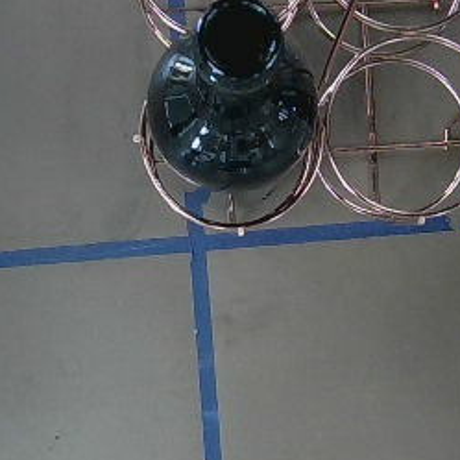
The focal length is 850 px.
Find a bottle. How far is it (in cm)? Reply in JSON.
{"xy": [233, 93], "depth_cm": 26.9}
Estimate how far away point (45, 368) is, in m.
0.510
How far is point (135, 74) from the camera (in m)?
0.509
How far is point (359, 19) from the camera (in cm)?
50.8
